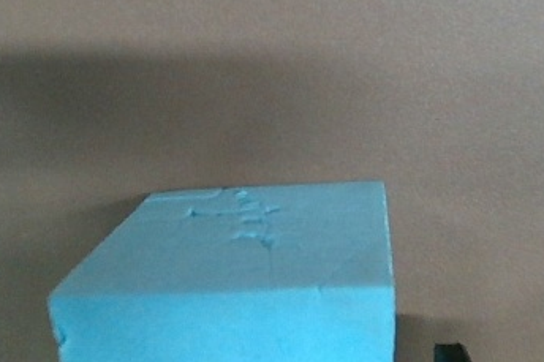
Q1. What's the distance between the gripper's fingertips and the light blue block @ (x=230, y=302) in inches? Leave out the unit.
A1. 2.6

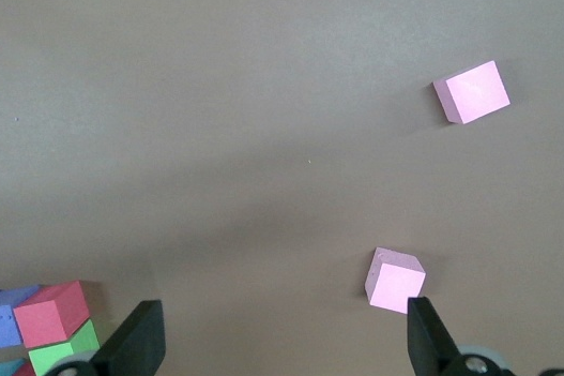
Q2. What's the distance between the gripper's fingertips and the tilted pink block in inches? Leave out the unit.
A2. 16.1

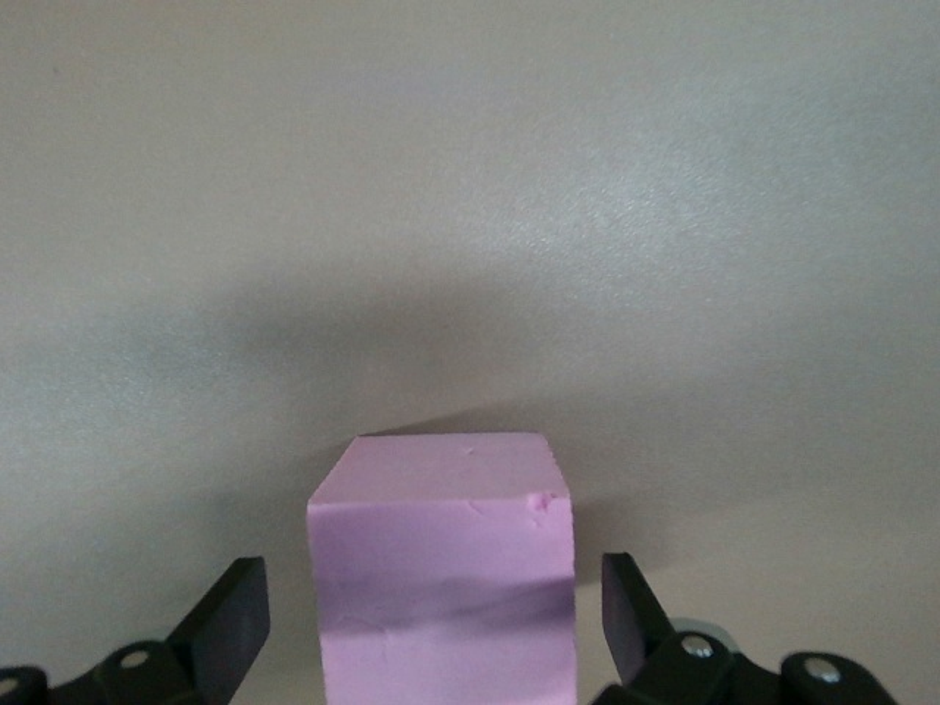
Q3. What's the distance between the gripper's fingertips and the pink block @ (x=438, y=580) in inches? Leave out the unit.
A3. 1.1

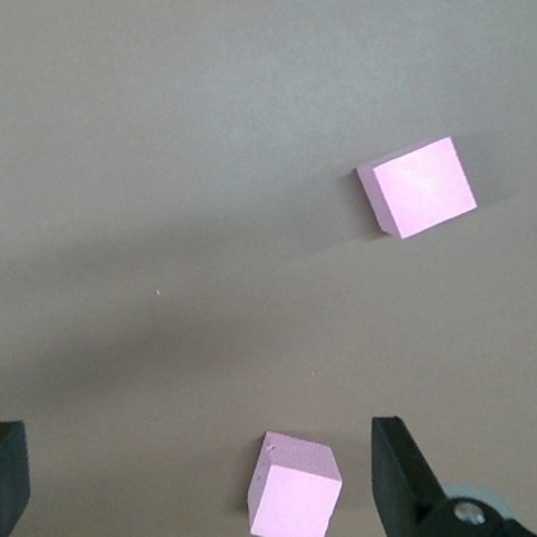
Q4. What's the distance between the gripper's fingertips and the pink block in inches? Leave out the unit.
A4. 13.5

